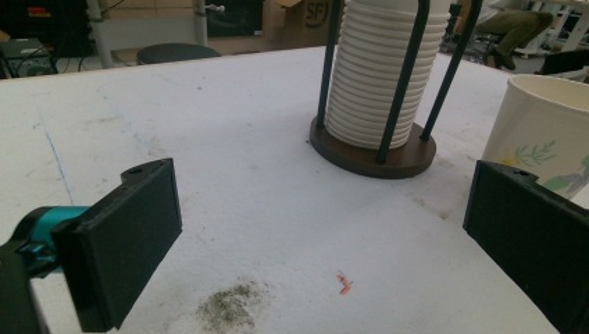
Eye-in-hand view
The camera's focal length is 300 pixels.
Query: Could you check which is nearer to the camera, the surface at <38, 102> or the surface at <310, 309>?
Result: the surface at <310, 309>
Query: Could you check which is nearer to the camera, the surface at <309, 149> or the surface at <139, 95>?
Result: the surface at <309, 149>
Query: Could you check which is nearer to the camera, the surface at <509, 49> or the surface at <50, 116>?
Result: the surface at <50, 116>
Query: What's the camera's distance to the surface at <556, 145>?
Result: approx. 16.5cm
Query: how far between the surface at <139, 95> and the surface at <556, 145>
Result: approx. 33.8cm
